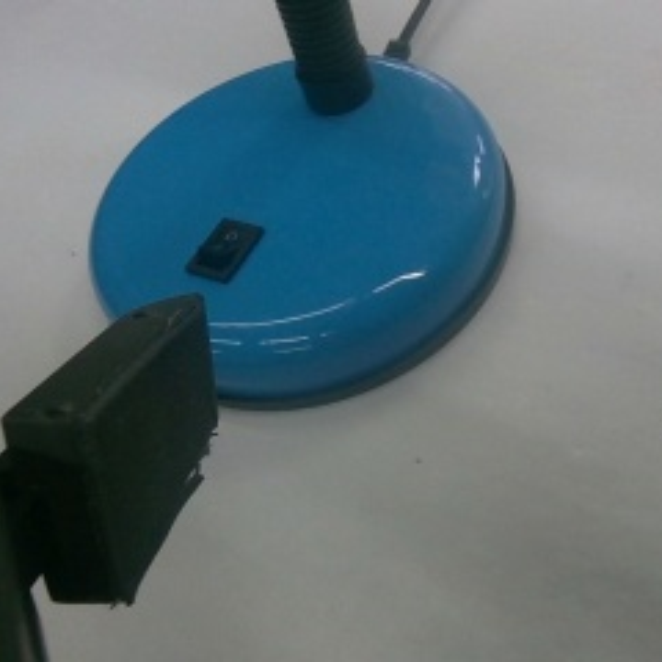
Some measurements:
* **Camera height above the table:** 14.9 cm
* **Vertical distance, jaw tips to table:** 5.1 cm
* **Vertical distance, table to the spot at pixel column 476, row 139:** 2.3 cm
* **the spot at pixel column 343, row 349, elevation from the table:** 1.6 cm
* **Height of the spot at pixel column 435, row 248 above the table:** 2.2 cm
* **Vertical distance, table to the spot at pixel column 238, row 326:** 2.3 cm
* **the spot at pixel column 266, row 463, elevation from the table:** 0.0 cm
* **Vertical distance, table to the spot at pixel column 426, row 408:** 0.0 cm
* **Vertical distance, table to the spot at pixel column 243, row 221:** 2.6 cm
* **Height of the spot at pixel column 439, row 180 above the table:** 2.4 cm
